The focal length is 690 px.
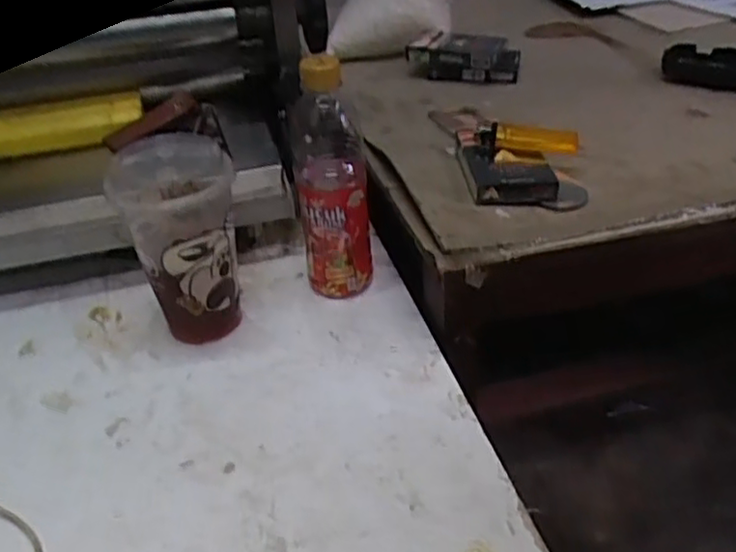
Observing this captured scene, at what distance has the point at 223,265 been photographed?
51.0 cm

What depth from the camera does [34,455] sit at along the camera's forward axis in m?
0.463

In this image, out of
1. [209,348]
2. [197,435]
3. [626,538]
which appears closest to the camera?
[197,435]

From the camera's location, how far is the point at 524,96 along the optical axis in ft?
2.546

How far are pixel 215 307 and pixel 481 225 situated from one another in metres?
0.209

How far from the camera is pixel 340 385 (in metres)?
0.503

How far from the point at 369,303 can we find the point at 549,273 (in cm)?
15.4

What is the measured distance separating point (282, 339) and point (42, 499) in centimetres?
19.9

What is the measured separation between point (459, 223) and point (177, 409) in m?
0.241

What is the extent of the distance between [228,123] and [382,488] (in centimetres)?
38.4

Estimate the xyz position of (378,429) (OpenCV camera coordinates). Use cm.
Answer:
(0.7, 10.5, 47.0)

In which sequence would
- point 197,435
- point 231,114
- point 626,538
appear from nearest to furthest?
1. point 197,435
2. point 231,114
3. point 626,538

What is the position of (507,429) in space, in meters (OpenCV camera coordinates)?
(0.254, 0.280, 1.251)

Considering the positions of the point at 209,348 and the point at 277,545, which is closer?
the point at 277,545

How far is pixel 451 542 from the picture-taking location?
390 millimetres

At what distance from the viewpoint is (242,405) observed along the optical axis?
48.3 centimetres

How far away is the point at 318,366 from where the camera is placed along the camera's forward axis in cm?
52.2

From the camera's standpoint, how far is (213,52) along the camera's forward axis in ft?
2.093

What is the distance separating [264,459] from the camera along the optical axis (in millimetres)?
445

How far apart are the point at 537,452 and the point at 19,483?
98.6 cm

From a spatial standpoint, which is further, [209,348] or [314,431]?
[209,348]

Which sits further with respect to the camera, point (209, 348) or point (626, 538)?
point (626, 538)

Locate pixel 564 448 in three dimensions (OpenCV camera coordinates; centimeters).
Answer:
(36.5, 32.0, 127.8)
